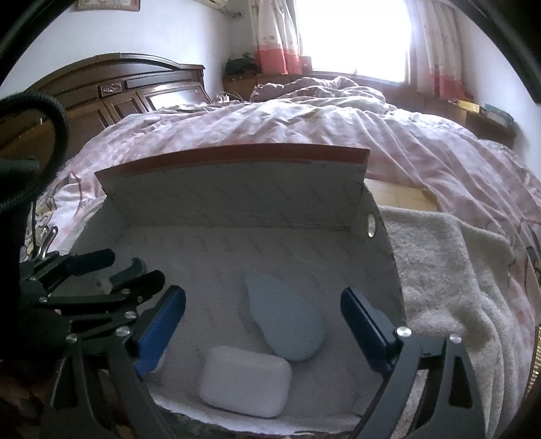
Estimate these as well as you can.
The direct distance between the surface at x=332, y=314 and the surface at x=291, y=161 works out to 11.5 cm.
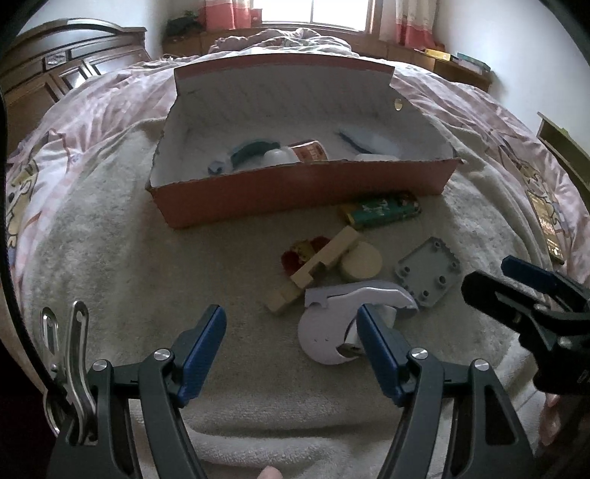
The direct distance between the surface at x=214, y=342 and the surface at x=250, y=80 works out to 26.7 cm.
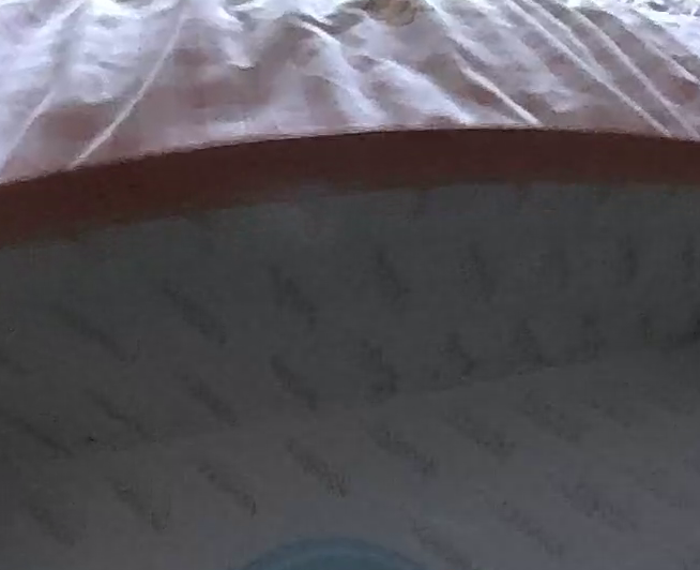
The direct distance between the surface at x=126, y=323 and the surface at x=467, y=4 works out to 40.8 cm.
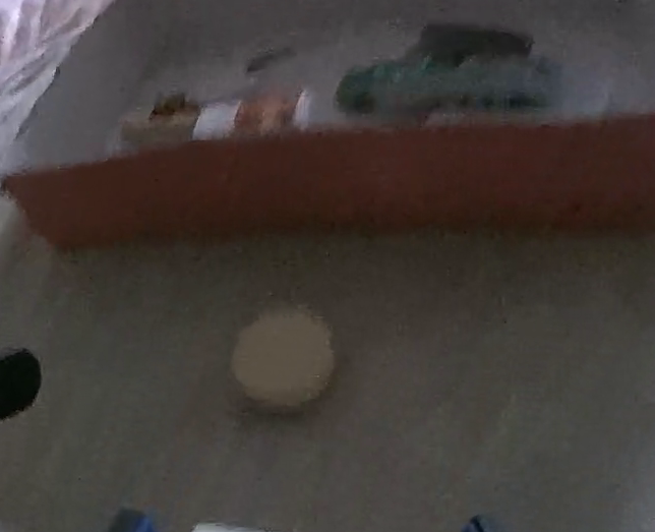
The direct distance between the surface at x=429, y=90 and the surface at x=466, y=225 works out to 5.4 cm.
